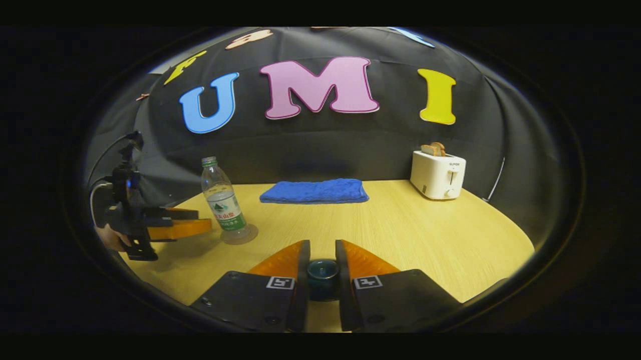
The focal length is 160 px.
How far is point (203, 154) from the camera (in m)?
0.58
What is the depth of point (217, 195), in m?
0.26
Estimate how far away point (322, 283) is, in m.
0.09
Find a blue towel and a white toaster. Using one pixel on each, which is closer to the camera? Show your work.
Blue towel: pixel (341, 190), depth ≈ 51.3 cm
White toaster: pixel (437, 170), depth ≈ 36.9 cm
Comparison: 36.9 < 51.3
Closer to the camera: white toaster
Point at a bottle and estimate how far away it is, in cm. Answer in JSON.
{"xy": [239, 231], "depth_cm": 30.6}
